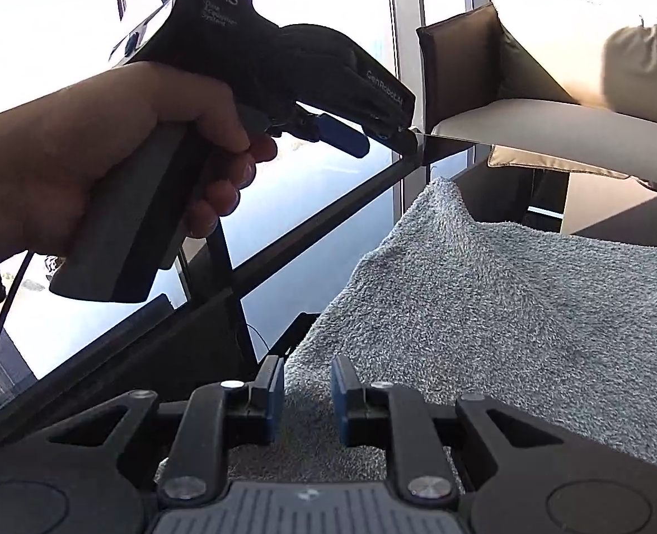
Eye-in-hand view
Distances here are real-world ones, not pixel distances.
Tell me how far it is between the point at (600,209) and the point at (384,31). Estimated: 152.3 cm.
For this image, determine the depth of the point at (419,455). Its depth is about 6.7 cm.
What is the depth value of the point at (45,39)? 81.2 cm or so.
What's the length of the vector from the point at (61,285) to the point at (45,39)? The distance is about 113.5 cm.
